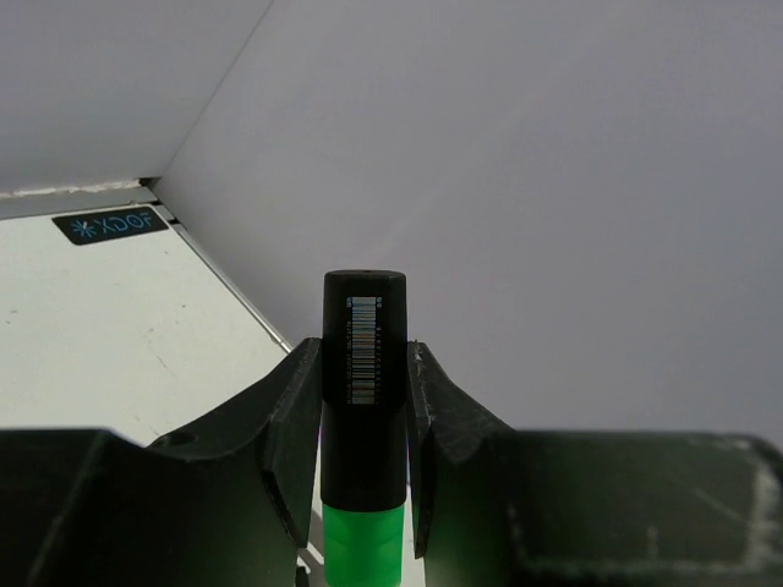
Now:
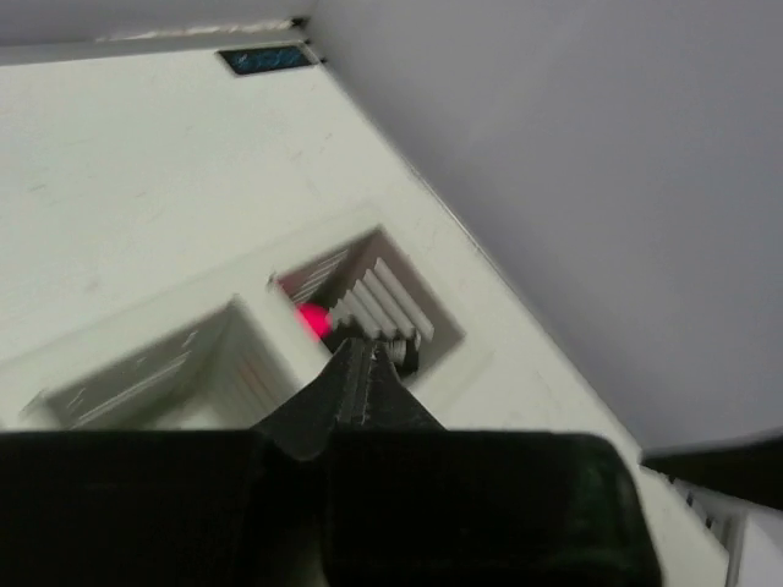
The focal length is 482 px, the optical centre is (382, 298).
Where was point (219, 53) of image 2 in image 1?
[56, 219]
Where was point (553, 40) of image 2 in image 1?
[401, 223]
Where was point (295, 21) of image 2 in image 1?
[143, 181]
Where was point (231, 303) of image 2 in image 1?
out of view
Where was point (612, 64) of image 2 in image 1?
[452, 246]
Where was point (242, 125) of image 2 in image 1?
[83, 302]
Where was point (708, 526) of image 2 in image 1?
out of view
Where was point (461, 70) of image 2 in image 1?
[318, 240]
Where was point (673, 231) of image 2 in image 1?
[516, 387]
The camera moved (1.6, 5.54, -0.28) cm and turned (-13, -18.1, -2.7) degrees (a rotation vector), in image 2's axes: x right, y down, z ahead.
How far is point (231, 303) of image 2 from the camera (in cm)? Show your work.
Match in image 1: out of view, so can't triangulate
Depth ≈ 18.4 cm
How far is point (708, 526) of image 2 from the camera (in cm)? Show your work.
Match in image 1: out of view, so can't triangulate
Depth ≈ 51.6 cm
